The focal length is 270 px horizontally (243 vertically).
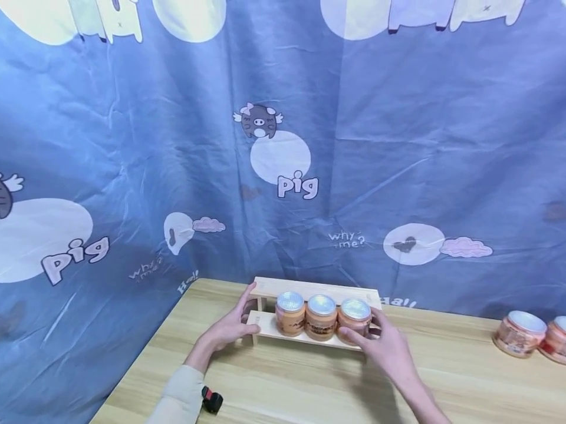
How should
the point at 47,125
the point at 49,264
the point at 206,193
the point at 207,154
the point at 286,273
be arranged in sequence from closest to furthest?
the point at 47,125, the point at 49,264, the point at 207,154, the point at 206,193, the point at 286,273

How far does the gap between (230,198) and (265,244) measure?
17.8 centimetres

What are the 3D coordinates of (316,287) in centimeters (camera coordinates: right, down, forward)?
(8.2, 20.7, 69.1)

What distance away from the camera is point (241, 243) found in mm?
744

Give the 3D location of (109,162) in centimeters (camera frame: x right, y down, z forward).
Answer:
(-26.6, -8.5, 39.2)

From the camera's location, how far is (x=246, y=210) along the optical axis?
69.4cm

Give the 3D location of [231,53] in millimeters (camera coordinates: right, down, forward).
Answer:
(-100, -340, 519)

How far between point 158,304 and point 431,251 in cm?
68.4

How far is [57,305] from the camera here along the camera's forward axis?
14.98 inches

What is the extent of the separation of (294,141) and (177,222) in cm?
37.1

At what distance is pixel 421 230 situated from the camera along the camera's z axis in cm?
65.9

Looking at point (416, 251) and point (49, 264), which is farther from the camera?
point (416, 251)

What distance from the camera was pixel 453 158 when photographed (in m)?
0.56

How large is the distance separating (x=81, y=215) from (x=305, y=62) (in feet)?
1.54

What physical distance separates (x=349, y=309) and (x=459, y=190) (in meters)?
0.34

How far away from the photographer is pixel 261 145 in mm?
605

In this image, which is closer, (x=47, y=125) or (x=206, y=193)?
(x=47, y=125)

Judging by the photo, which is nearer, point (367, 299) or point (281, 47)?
point (281, 47)

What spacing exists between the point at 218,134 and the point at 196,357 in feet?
1.67

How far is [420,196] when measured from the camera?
61.3 centimetres

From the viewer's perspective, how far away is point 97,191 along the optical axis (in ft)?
1.18

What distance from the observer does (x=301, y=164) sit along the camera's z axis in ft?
2.05

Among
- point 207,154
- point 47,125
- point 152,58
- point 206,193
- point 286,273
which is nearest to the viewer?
point 47,125
